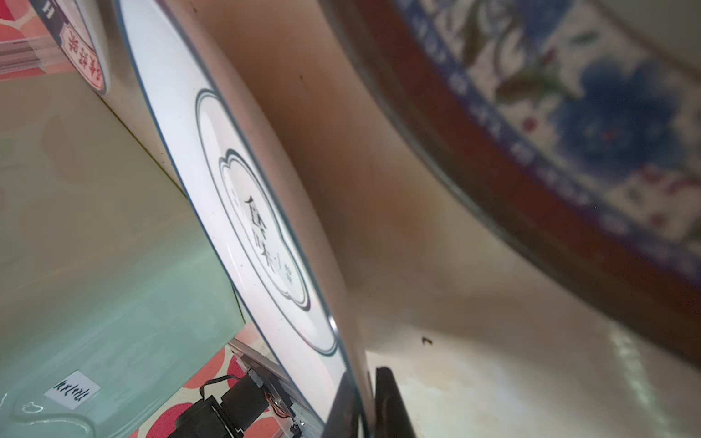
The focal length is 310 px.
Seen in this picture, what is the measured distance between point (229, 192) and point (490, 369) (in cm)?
13.2

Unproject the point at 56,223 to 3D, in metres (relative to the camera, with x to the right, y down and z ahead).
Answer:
(-0.213, 0.003, 0.234)

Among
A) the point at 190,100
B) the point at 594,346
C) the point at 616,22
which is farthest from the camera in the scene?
the point at 190,100

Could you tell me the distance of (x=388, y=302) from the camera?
4.40 inches

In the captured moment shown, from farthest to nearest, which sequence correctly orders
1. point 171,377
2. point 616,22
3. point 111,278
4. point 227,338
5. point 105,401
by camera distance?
point 227,338 > point 171,377 > point 105,401 > point 111,278 > point 616,22

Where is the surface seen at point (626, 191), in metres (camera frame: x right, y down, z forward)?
(0.034, -0.003, 0.036)

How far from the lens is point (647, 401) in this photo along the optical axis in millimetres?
58

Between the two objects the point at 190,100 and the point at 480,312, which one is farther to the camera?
the point at 190,100

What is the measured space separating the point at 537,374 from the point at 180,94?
15.5 cm

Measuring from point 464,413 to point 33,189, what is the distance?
329 mm

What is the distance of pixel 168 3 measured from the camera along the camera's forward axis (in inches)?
2.88

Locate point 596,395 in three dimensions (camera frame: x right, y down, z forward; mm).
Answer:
(55, 37, 66)

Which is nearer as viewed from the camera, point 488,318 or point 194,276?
point 488,318

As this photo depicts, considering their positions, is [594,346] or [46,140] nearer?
[594,346]

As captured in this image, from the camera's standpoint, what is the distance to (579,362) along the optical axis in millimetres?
65

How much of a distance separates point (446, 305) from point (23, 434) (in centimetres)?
30.0

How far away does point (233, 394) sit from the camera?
49.5 cm

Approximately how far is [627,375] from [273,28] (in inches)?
4.37

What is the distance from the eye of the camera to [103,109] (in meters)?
0.331

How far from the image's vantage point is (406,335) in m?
0.114

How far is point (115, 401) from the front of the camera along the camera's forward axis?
276 mm

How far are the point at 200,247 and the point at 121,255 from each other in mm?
51

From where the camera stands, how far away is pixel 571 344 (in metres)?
0.064
